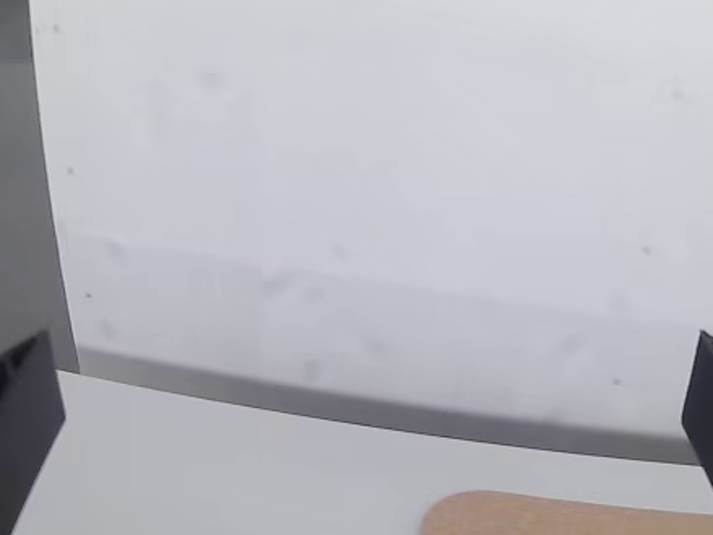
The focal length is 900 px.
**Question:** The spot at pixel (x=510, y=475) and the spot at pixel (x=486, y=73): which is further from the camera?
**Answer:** The spot at pixel (x=486, y=73) is further.

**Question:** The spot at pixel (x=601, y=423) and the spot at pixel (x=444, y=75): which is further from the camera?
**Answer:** The spot at pixel (x=601, y=423) is further.

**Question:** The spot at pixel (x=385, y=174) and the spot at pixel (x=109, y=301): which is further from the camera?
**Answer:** The spot at pixel (x=109, y=301) is further.

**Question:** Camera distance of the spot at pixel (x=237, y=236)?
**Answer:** Estimated at 84.2 cm.

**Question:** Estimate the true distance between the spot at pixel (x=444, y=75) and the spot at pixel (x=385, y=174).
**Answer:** ~10.7 cm

